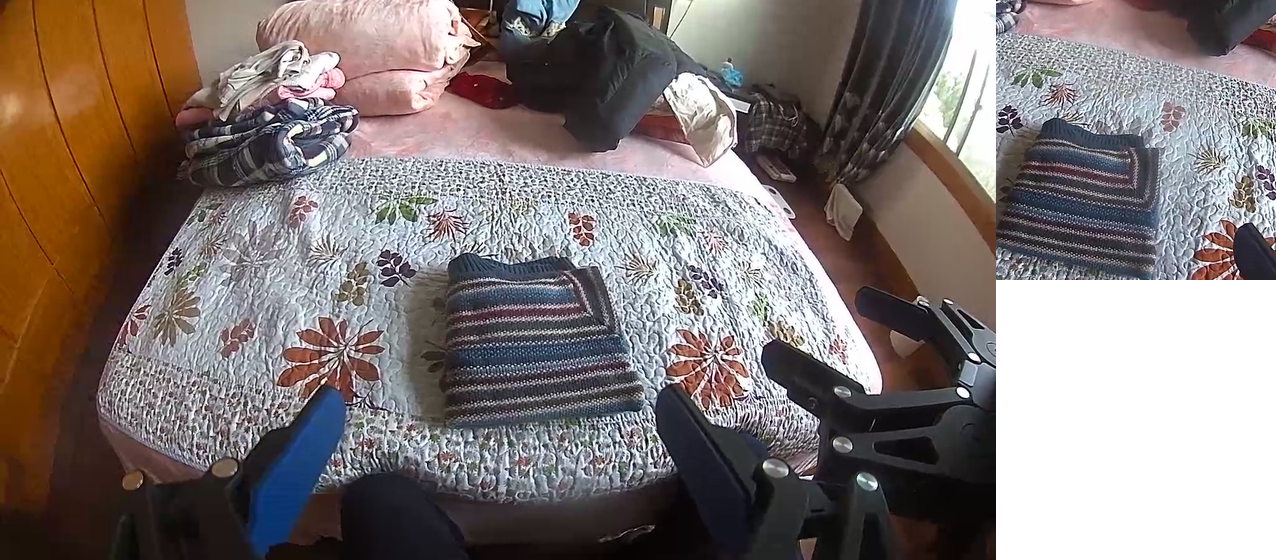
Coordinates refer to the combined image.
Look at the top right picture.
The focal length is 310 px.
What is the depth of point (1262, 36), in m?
0.940
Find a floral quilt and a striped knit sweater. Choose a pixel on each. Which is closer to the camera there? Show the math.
Floral quilt: pixel (1260, 148), depth ≈ 64.4 cm
Striped knit sweater: pixel (1085, 196), depth ≈ 48.7 cm
Depths: 48.7 < 64.4
Answer: striped knit sweater
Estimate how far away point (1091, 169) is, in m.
0.519
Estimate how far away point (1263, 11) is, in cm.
79.2
